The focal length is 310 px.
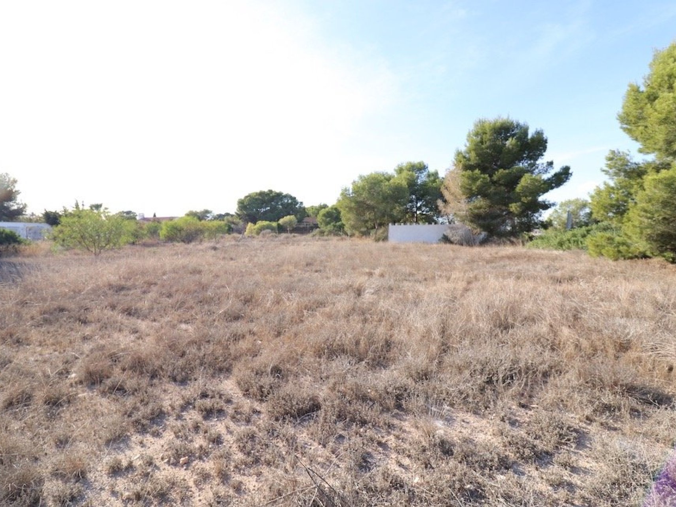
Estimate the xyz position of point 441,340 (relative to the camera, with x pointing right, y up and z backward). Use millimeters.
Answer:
(1083, -912, -3293)

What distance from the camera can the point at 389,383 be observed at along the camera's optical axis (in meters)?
2.57

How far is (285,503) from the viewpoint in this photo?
150 centimetres

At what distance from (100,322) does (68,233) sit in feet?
38.0

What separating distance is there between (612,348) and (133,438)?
407cm

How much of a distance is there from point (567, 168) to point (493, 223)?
5.14 metres

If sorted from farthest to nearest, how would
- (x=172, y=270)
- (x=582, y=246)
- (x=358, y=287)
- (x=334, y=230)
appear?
1. (x=334, y=230)
2. (x=582, y=246)
3. (x=172, y=270)
4. (x=358, y=287)

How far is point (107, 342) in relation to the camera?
3.64 m

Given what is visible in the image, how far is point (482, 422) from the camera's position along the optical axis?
85.8 inches

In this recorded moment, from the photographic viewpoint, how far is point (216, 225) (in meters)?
25.9

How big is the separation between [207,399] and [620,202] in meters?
10.9

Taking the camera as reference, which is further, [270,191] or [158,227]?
[270,191]

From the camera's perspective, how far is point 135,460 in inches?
74.2

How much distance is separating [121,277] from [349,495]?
281 inches

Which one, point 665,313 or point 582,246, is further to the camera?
point 582,246

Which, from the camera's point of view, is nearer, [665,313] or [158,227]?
[665,313]

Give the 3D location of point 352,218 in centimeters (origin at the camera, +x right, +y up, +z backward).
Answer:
(122, 300, -2644)

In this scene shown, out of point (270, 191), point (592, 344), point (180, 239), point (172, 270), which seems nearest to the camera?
point (592, 344)

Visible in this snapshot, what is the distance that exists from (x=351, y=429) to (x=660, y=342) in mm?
3075

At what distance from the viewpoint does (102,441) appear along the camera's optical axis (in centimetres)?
200

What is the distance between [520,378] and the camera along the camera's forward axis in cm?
264

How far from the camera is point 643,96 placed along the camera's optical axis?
8174mm

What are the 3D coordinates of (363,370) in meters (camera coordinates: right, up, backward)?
(0.23, -1.04, -2.80)
